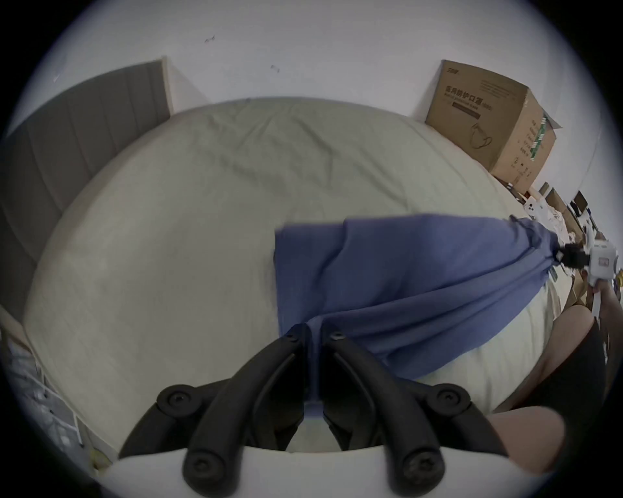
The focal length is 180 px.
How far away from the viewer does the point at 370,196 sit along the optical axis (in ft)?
0.661

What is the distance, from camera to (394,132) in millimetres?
434

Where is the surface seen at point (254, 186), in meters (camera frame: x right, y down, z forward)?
(-0.064, -0.070, 0.191)

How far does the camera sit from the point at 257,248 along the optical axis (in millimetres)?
143

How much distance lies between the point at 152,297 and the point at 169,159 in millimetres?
264

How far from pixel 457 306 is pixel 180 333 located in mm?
240

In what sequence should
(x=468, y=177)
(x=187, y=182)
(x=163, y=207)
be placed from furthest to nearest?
(x=468, y=177), (x=187, y=182), (x=163, y=207)

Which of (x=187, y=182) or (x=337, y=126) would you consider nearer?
(x=187, y=182)

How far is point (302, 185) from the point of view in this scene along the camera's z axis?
201 mm

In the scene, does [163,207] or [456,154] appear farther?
[456,154]

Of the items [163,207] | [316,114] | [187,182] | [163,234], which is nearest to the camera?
[163,234]

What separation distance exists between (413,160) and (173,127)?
64.0 cm

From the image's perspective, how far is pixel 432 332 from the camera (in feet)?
0.436

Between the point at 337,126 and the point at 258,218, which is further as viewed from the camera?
the point at 337,126

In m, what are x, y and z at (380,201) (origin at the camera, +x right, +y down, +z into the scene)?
(0.078, -0.056, 0.198)

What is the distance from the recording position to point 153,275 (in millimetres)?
115

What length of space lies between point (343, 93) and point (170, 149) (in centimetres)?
90.6

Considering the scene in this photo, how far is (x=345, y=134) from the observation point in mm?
334

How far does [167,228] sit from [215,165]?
12.1cm

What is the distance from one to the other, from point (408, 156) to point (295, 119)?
10.95 inches

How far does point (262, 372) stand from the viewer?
0.203 ft

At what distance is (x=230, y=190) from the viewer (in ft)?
0.606

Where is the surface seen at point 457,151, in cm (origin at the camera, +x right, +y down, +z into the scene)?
(59.2, -40.3, 52.8)
